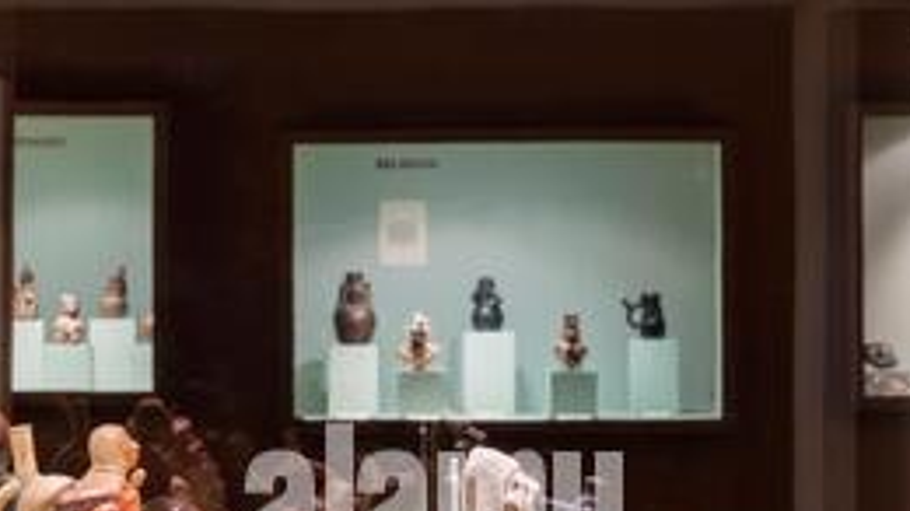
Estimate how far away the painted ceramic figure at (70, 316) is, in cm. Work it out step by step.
Opposite edges: (68, 292), (68, 345)
Physical size ≈ 9.4 cm
Apparent size = 345 − 292 = 53 px
Focal length ≈ 2790 px
Depth = focal length × physical size / apparent size = 2790 × 9.4 / 53 = 494.8 cm
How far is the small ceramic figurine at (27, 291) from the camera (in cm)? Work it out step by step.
Opposite edges: (25, 264), (25, 319)
Physical size ≈ 10.0 cm
Apparent size = 319 − 264 = 55 px
Depth = focal length × physical size / apparent size = 2790 × 10.0 / 55 = 507.3 cm
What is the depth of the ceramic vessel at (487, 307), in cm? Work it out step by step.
Opposite edges: (488, 276), (488, 332)
Physical size ≈ 10.0 cm
Apparent size = 332 − 276 = 56 px
Depth = focal length × physical size / apparent size = 2790 × 10.0 / 56 = 498.2 cm
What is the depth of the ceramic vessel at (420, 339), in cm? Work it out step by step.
Opposite edges: (420, 311), (420, 373)
Physical size ≈ 11.0 cm
Apparent size = 373 − 311 = 62 px
Depth = focal length × physical size / apparent size = 2790 × 11.0 / 62 = 495.0 cm
